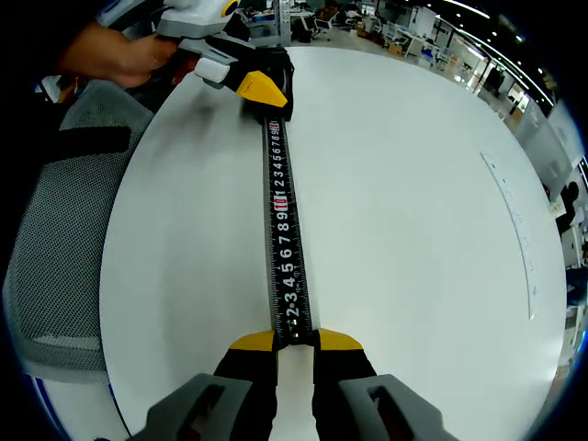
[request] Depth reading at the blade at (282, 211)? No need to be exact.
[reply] About 137 mm
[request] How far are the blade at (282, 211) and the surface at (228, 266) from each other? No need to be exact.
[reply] About 60 mm
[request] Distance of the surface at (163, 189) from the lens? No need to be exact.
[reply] About 172 mm
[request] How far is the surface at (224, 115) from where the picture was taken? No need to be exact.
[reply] About 210 mm
